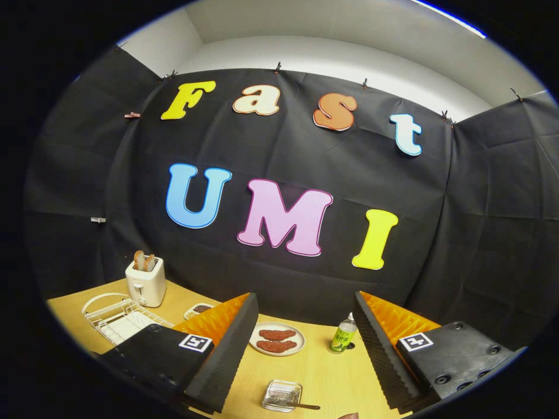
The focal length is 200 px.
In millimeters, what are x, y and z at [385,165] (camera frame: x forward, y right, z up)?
(784, 477, 240)

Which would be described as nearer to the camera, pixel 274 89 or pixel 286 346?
pixel 286 346

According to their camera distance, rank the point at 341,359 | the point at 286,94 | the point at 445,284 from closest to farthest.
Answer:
the point at 341,359 → the point at 445,284 → the point at 286,94

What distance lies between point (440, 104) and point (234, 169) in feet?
4.522

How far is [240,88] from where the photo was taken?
0.835 m

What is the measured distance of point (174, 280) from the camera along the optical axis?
2.695 ft

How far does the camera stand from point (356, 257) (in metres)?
0.783

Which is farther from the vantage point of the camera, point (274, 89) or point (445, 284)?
point (274, 89)

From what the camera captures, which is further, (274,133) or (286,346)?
(274,133)

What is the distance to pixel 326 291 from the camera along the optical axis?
77.9 cm

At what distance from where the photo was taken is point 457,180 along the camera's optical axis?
2.236ft

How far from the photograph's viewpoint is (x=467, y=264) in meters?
0.516

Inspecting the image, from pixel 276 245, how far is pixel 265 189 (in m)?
0.267

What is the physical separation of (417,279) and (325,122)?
1012 millimetres

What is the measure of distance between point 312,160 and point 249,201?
1.085 ft

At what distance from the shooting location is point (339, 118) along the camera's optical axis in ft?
2.653

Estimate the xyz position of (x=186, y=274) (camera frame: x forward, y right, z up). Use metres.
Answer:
(0.817, -0.458, -0.342)

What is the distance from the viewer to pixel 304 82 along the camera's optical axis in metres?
0.822

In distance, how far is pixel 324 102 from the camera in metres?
0.817

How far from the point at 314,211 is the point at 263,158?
340 mm

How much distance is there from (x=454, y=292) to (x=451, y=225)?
38.5 cm

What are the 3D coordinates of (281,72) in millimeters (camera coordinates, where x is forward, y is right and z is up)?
(830, -31, 870)

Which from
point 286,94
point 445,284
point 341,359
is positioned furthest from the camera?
point 286,94
